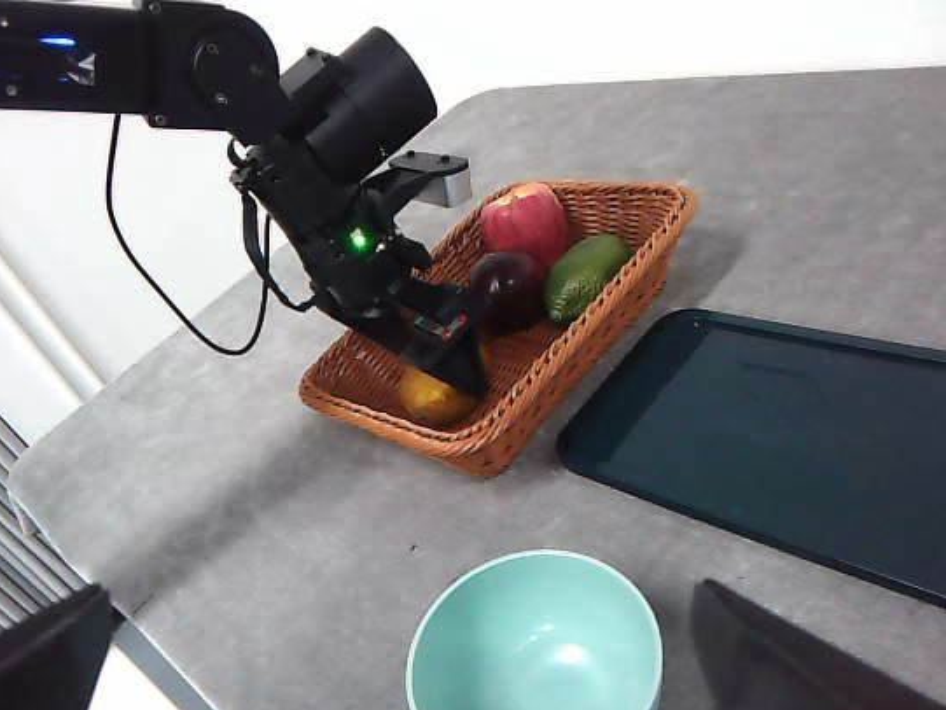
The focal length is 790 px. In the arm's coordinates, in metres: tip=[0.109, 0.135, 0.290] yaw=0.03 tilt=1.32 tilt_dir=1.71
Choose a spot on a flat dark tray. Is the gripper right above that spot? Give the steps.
Flat dark tray: at (772, 436)
Where the gripper would land: below the picture
Error right in the picture ≈ 0.125 m
Error up in the picture ≈ 0.285 m
Picture right, in the arm's axes = (cos(yaw), sin(yaw)) = (cos(0.03), sin(0.03)) = (1.000, 0.030)
Picture up, in the arm's axes = (-sin(yaw), cos(yaw)) = (-0.030, 1.000)
Move = error right * picture right + error up * picture up = 0.125 * (1.000, 0.030) + 0.285 * (-0.030, 1.000) = (0.116, 0.289) m
New position = tip + move = (0.109, 0.135) + (0.116, 0.289) = (0.225, 0.424) m
Distance to move = sqrt(0.116^2 + 0.289^2) = 0.311 m
Lined up (within 0.02 m)? 0.311 >= 0.02, so no
